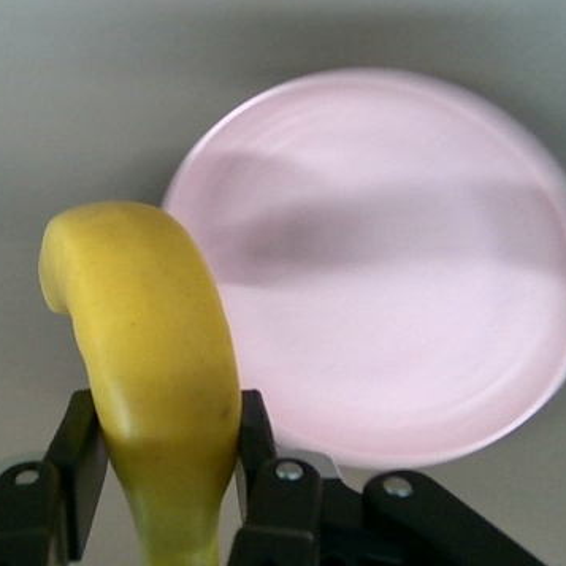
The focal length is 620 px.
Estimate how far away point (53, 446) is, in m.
0.131
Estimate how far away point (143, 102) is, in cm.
32.9
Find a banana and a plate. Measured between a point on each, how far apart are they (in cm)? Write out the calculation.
Banana: pixel (122, 268), depth ≈ 15.2 cm
Plate: pixel (393, 238), depth ≈ 29.4 cm
Difference in the image plane ≈ 11.0 cm
Depth difference = 29.4 - 15.2 = 14.2 cm
Straight-line distance = √(difference in the image plane² + depth difference²) = √(11.0² + 14.2²) = 18.0 cm
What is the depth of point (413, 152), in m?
0.278
